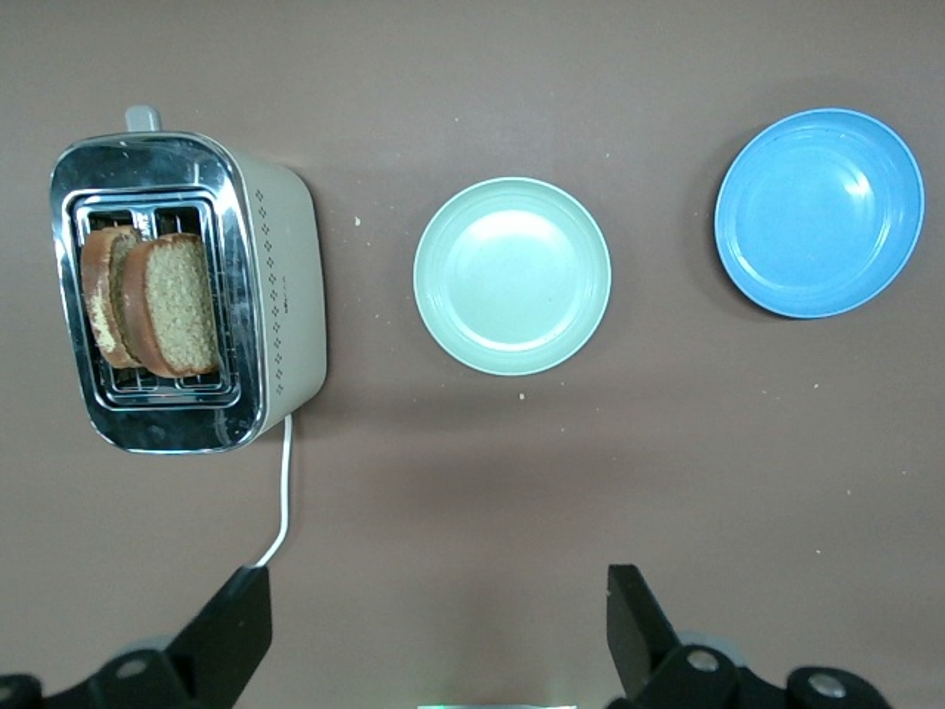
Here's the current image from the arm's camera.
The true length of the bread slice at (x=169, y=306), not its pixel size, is 10.1 centimetres.
